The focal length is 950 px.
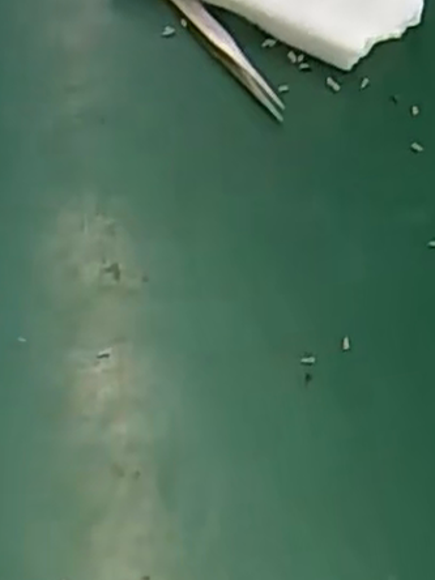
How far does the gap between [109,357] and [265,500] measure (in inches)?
2.83

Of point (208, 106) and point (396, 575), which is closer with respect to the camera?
point (396, 575)

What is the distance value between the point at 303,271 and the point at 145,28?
0.452ft

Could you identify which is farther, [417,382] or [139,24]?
[139,24]

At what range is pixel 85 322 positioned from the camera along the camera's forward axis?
1.109 feet

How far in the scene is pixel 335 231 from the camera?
37.0 centimetres

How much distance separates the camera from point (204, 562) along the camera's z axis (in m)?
0.304

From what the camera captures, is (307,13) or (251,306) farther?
(307,13)

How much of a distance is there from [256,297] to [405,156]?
0.095 m

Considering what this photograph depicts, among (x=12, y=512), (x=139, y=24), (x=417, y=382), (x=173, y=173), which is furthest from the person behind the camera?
(x=139, y=24)

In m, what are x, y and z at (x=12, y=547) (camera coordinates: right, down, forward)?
(-0.064, 0.079, 0.299)

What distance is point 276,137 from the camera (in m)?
0.389

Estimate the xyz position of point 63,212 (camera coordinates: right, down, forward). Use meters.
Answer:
(-0.060, -0.030, 0.365)

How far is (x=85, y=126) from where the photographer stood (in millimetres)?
388

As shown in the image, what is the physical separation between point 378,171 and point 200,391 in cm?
12.3

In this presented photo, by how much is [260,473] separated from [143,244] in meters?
0.094

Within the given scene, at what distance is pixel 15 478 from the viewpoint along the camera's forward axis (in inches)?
12.24

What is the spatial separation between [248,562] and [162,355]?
0.075 meters

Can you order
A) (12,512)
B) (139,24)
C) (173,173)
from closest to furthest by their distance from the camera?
(12,512), (173,173), (139,24)

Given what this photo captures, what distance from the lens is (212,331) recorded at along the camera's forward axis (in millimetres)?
345

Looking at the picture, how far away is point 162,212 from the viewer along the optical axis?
1.196 feet

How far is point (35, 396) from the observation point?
1.069 ft

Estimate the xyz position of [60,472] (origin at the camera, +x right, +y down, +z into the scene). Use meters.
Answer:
(-0.051, 0.059, 0.313)
